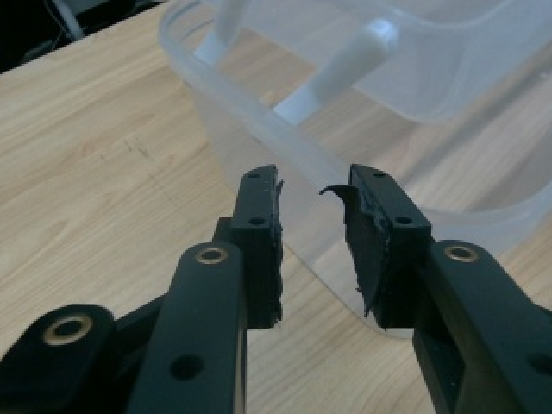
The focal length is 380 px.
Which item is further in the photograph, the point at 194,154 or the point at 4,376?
the point at 194,154

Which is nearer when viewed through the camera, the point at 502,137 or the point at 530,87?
the point at 502,137

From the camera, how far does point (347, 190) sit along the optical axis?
10.3 cm

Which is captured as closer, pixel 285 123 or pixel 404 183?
pixel 285 123

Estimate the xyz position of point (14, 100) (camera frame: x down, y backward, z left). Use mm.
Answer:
(-99, -354, 243)

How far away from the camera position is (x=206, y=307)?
0.207 feet

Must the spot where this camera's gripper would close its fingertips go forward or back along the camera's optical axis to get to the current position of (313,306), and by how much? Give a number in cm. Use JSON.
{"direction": "forward", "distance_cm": 8.2}

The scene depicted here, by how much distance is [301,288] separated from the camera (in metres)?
0.200

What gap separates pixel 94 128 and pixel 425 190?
26.2 centimetres

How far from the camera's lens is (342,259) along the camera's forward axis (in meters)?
0.206

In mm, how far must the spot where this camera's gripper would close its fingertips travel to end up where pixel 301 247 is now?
105

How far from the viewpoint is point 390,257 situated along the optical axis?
0.267ft

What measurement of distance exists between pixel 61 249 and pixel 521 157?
0.298 meters

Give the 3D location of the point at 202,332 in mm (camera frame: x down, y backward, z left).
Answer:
(19, -58, 11)

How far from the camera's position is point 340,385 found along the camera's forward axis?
0.554 ft

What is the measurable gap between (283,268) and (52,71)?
33.2 centimetres

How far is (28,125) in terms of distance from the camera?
32.8 centimetres

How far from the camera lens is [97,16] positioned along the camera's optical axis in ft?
6.067

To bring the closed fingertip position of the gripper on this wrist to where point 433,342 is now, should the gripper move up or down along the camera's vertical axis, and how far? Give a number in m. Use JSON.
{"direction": "down", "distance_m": 0.027}

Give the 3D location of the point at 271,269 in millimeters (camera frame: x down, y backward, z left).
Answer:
(14, -85, 1)

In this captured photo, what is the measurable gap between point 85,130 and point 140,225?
0.125 m

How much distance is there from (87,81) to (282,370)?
0.324m

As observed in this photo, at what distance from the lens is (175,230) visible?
236 mm

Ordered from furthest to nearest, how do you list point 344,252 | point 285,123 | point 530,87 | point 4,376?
point 530,87
point 344,252
point 285,123
point 4,376

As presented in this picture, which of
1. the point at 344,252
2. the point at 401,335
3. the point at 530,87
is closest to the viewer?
the point at 401,335

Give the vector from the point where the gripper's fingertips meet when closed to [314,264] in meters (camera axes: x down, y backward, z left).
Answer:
(0.030, -0.095, -0.008)
